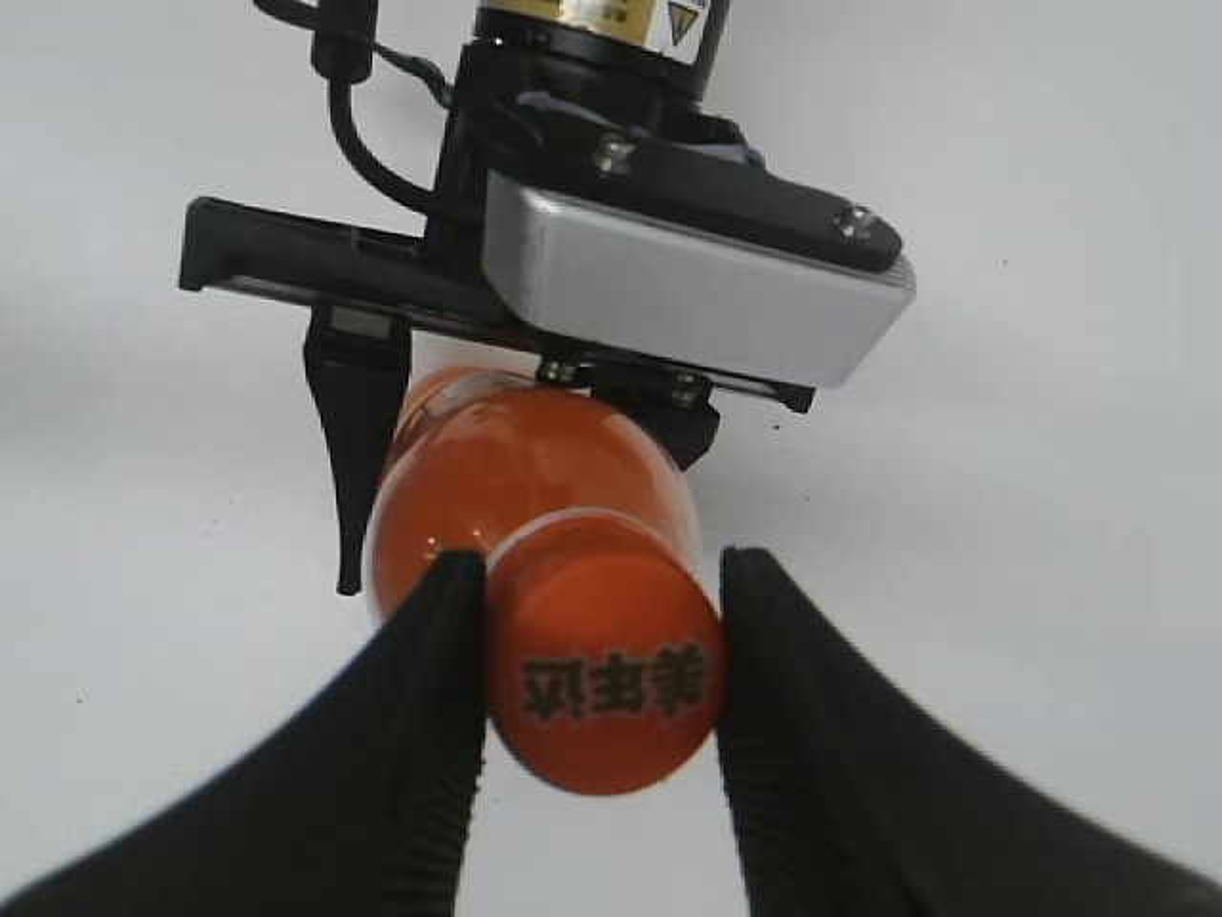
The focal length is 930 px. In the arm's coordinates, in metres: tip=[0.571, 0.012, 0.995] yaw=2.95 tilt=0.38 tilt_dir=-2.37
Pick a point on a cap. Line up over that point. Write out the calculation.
Cap: pixel (606, 677)
Going straight down, the gripper lands at: (606, 621)
Error right in the picture ≈ -0.004 m
Error up in the picture ≈ -0.002 m
Picture right, in the arm's axes = (cos(yaw), sin(yaw)) = (cos(2.95), sin(2.95)) = (-0.982, 0.190)
Picture up, in the arm's axes = (-sin(yaw), cos(yaw)) = (-0.190, -0.982)
Move = error right × picture right + error up × picture up = -0.004 × (-0.982, 0.190) + (-0.002) × (-0.190, -0.982) = (0.004, 0.001) m
Target = tip + move = (0.571, 0.012) + (0.004, 0.001) = (0.575, 0.013) m
Distance to move = √(0.004² + 0.001²) = 0.004 m
Lined up before moving (within 0.02 m)? 0.004 < 0.02, so yes
